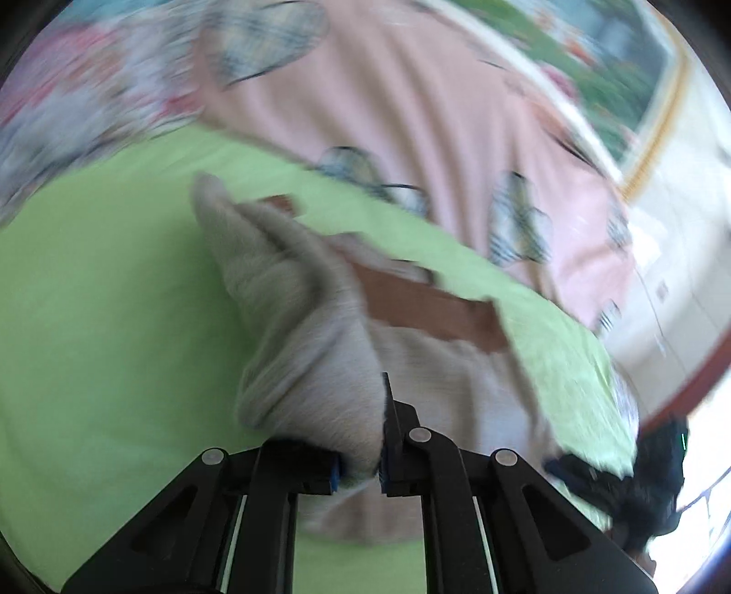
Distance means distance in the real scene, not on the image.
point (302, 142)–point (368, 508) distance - 48.5 centimeters
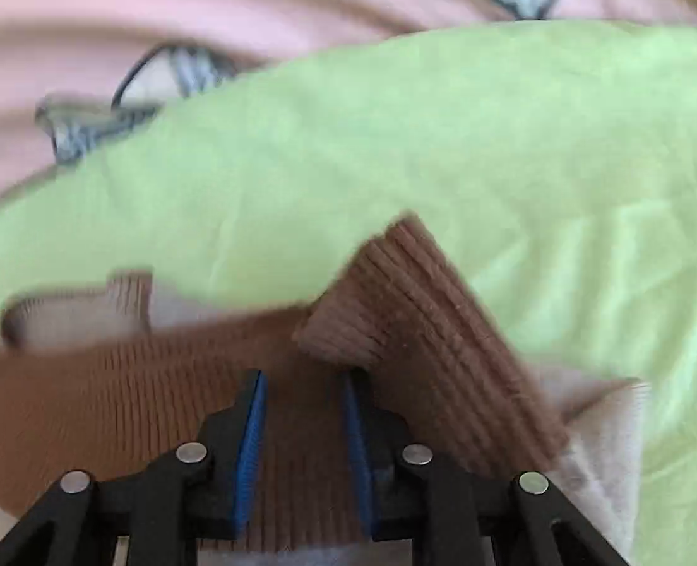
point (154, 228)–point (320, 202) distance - 10.0 centimeters
